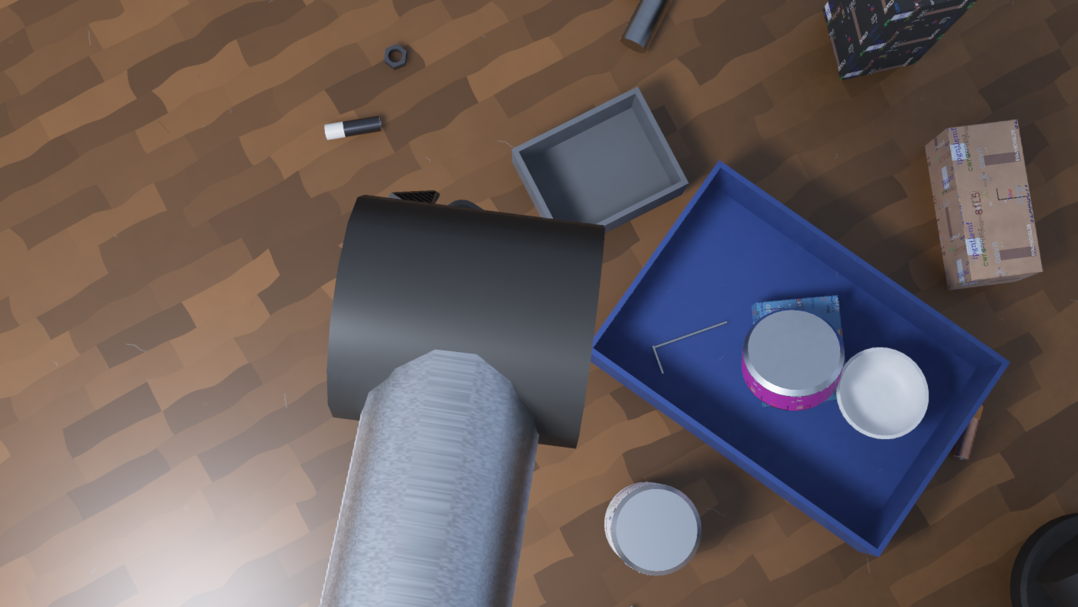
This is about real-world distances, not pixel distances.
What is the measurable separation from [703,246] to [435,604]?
2.472 ft

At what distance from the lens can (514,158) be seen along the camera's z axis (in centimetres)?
126.6

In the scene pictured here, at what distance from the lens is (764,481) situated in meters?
1.247

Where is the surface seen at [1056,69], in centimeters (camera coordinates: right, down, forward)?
(47.7, -21.5, 132.1)

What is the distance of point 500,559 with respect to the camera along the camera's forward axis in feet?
2.022

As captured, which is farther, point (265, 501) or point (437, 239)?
point (265, 501)

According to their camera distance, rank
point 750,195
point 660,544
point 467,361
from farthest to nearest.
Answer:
point 750,195, point 660,544, point 467,361

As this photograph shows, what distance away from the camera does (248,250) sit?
1297mm

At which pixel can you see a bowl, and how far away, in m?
(882, 393), 1.253 m

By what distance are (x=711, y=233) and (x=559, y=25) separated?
0.780ft

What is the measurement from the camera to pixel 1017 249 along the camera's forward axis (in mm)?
1229

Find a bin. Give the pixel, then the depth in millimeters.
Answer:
(601, 166), 1305 millimeters

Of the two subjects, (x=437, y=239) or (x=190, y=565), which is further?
(x=190, y=565)

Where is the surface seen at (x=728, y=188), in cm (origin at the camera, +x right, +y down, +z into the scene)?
(16.8, -10.3, 127.8)

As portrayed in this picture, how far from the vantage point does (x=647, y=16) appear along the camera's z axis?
4.253 ft

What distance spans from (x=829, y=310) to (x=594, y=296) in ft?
2.181

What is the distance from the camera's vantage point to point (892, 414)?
49.19 inches

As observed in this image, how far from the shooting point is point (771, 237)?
4.261 ft

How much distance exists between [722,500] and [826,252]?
23.8 centimetres
